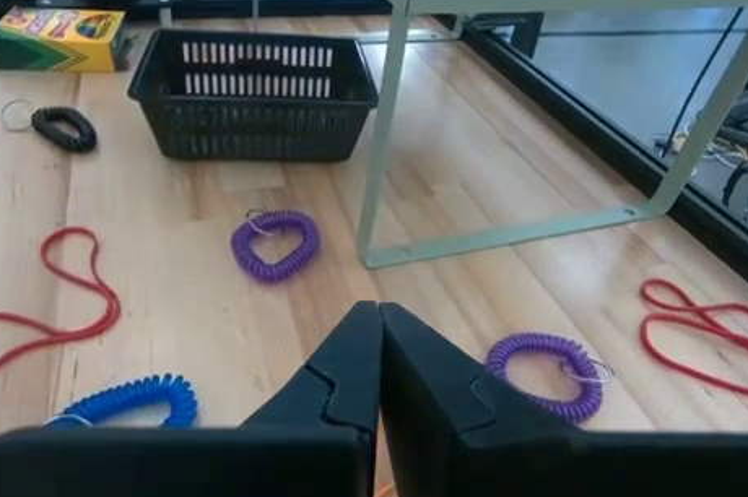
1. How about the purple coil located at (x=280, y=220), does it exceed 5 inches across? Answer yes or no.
no
